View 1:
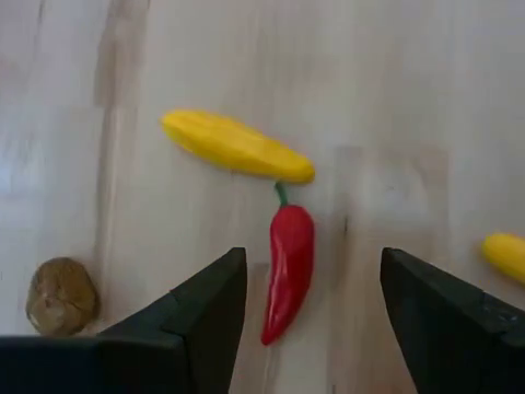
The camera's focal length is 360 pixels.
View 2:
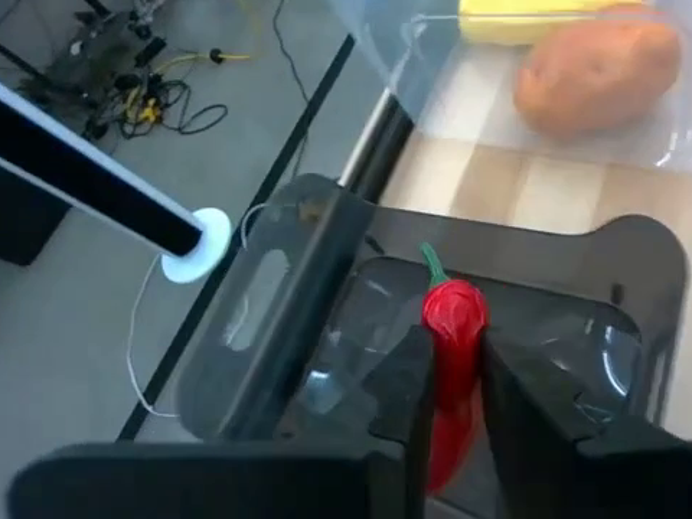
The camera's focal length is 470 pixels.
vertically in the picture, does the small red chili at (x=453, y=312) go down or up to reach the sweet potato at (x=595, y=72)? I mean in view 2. Up
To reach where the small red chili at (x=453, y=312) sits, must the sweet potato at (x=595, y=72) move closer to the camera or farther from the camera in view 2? Closer
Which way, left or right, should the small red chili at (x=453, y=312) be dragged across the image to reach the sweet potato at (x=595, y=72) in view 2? Right
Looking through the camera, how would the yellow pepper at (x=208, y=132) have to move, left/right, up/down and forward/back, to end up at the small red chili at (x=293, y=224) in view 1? Right: 0.032 meters; down: 0.034 meters; back: 0.003 meters
